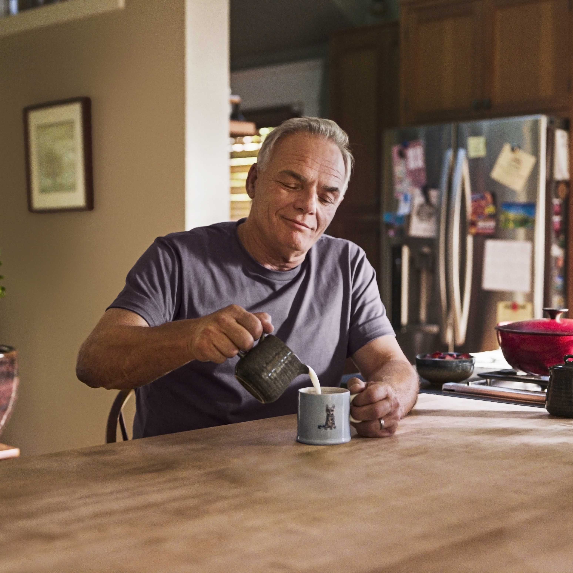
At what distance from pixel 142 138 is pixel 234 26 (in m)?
2.90

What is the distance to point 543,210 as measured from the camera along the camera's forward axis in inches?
138

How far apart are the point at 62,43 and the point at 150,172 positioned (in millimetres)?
776

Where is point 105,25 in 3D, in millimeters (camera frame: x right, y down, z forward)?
(-728, -1046, 2939)

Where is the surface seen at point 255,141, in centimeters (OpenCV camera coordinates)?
(-25, -115, 582)

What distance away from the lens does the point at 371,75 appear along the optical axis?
480cm

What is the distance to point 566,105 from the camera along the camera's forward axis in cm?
370

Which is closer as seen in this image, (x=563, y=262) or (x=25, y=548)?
(x=25, y=548)

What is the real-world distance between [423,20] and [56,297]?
8.41 ft

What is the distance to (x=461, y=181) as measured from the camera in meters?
3.72

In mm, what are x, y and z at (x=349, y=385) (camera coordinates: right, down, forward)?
(124, 195, 1445)

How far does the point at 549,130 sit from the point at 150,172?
196 centimetres

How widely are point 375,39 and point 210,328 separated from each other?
3946 mm

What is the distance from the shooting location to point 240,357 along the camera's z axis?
1202mm

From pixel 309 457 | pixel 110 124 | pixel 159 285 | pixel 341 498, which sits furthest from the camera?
pixel 110 124

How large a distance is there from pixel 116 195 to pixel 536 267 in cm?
200

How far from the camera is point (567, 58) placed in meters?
3.67

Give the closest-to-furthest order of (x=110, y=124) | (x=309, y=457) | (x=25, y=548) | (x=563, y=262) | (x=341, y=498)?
1. (x=25, y=548)
2. (x=341, y=498)
3. (x=309, y=457)
4. (x=110, y=124)
5. (x=563, y=262)

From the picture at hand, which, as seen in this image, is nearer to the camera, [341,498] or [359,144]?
[341,498]

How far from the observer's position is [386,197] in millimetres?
4051

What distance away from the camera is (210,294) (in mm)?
1700

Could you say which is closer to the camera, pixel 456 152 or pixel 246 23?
pixel 456 152

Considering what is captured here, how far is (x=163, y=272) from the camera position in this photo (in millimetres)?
1647
